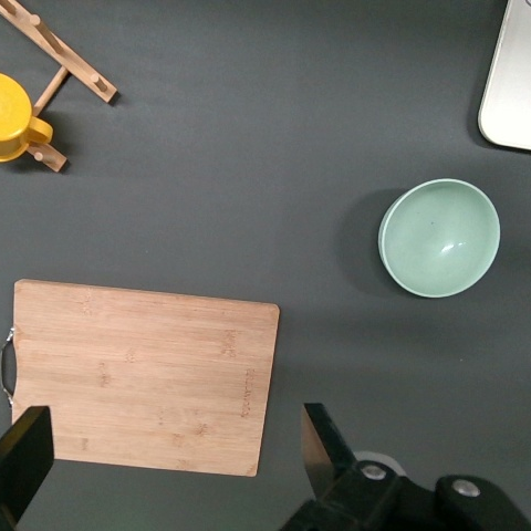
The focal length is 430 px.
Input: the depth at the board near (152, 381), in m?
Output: Roughly 0.553 m from the viewpoint.
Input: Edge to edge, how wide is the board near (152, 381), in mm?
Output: I'd put it at 326 mm.
